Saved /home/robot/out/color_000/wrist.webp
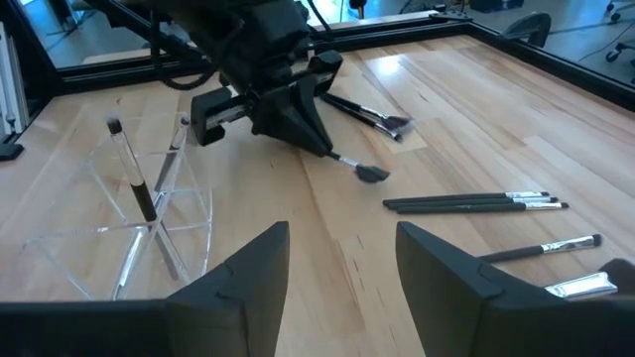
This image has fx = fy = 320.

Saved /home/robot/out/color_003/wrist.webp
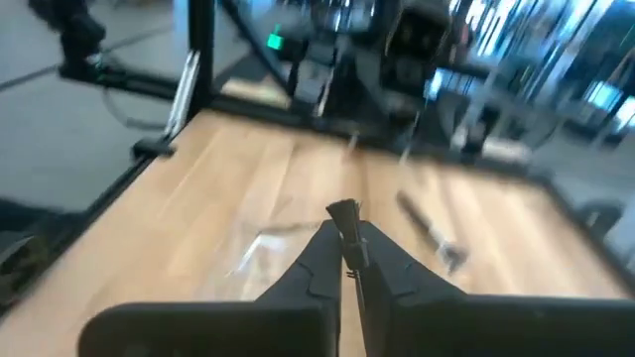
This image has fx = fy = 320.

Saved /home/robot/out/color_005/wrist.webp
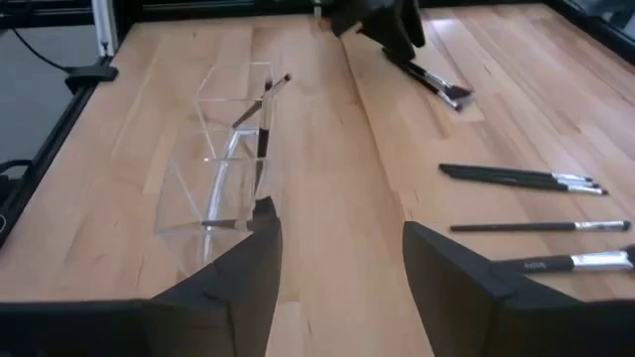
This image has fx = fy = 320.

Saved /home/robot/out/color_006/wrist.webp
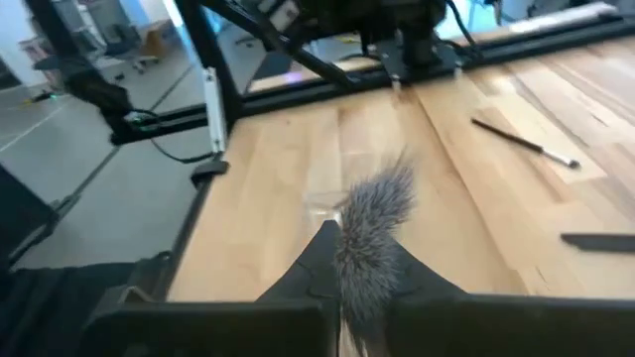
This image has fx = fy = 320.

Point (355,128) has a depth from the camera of five hundred four millimetres.
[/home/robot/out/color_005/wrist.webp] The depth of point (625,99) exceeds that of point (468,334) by three hundred nineteen millimetres.
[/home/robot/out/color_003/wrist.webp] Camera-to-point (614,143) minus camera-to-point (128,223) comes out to three thousand ninety-four millimetres.
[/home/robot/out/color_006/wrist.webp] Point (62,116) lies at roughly three thousand seven hundred seventeen millimetres from the camera.
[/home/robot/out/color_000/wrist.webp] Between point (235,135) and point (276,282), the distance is three hundred twenty millimetres.
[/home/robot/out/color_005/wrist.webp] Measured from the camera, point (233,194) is two hundred ninety-eight millimetres away.
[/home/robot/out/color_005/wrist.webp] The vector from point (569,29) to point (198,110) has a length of five hundred seventy-seven millimetres.
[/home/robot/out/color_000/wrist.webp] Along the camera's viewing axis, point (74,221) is two hundred eighty-seven millimetres out.
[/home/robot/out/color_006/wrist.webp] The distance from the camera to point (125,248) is one thousand seven hundred eight millimetres.
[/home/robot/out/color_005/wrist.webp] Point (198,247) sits two hundred sixty-three millimetres from the camera.
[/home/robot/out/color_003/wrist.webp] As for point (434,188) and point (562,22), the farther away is point (562,22).
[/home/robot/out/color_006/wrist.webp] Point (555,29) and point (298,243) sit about five hundred ninety-seven millimetres from each other.
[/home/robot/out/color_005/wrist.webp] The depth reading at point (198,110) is three hundred seventy-nine millimetres.
